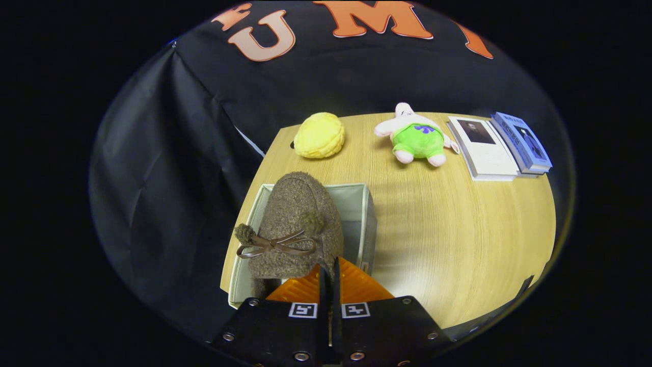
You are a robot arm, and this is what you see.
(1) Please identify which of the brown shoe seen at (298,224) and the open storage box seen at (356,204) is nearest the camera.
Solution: The brown shoe.
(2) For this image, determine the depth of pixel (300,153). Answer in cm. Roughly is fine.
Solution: About 49cm.
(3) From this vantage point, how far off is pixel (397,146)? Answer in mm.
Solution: About 358mm.
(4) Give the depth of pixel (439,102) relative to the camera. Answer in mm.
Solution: About 488mm.
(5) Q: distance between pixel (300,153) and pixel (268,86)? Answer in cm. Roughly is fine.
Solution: About 48cm.
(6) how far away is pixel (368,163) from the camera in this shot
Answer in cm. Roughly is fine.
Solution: About 46cm.
